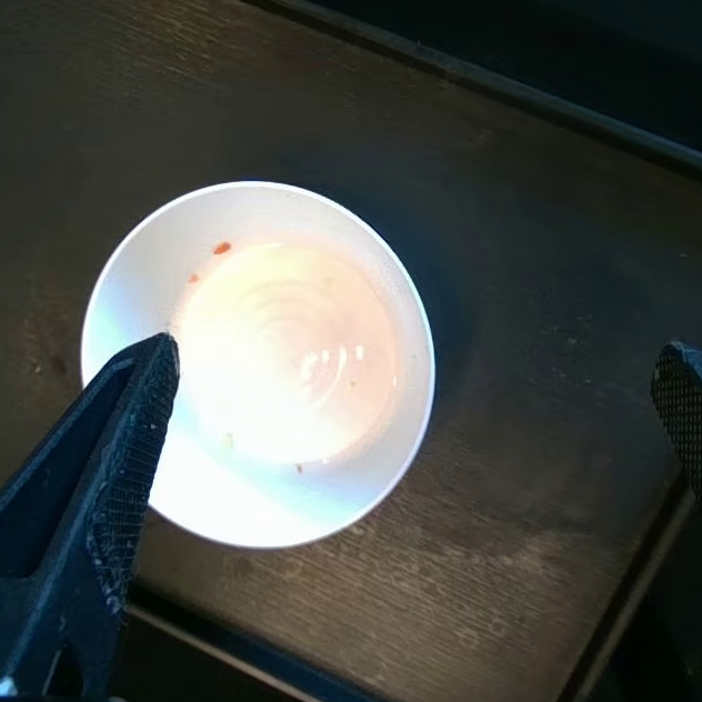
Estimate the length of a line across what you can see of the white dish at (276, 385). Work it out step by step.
True size ≈ 13.0 cm
Opposite edges: (177, 198), (350, 523)
Size in pixels = sqrt((350 - 177)^2 + (523 - 198)^2) = 368 px
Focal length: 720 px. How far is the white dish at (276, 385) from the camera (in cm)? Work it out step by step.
Depth = focal length * true size / size in pixels = 720 * 13.0 / 368 = 25.4 cm
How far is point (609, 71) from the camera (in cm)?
25.5
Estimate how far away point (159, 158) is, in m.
0.285
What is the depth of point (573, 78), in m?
0.257
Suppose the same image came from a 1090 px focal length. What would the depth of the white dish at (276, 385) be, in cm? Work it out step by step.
Depth = focal length * true size / size in pixels = 1090 * 13.0 / 368 = 38.5 cm
